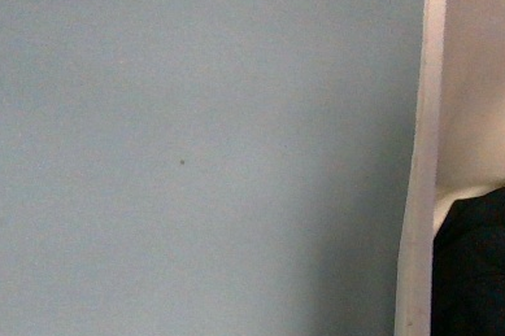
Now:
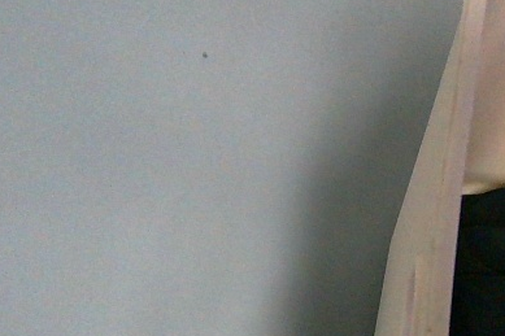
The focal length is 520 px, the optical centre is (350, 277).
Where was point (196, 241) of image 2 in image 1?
[220, 324]
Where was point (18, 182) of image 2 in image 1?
[67, 291]
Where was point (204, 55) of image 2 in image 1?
[212, 165]
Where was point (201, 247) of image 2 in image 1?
[225, 328]
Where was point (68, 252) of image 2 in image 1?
out of view
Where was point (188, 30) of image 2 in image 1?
[198, 147]
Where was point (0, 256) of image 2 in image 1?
out of view
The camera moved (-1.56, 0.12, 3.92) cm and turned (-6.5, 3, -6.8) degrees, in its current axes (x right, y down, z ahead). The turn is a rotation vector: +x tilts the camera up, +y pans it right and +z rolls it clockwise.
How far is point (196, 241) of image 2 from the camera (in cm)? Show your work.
In image 1: (220, 324)
Lens distortion: small
With the camera's turn undone = (220, 324) rotated by (6.5, -3, 6.8) degrees = (190, 248)
Disparity in y = 248 - 241 = 7 px, too small to triangulate
Depth by eye ≈ 28.8 cm
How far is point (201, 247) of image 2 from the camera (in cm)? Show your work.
In image 1: (225, 328)
Lens distortion: small
With the camera's turn undone = (225, 328) rotated by (6.5, -3, 6.8) degrees = (195, 252)
Disparity in x = 195 - 201 = -6 px, too small to triangulate
Depth by eye ≈ 28.8 cm
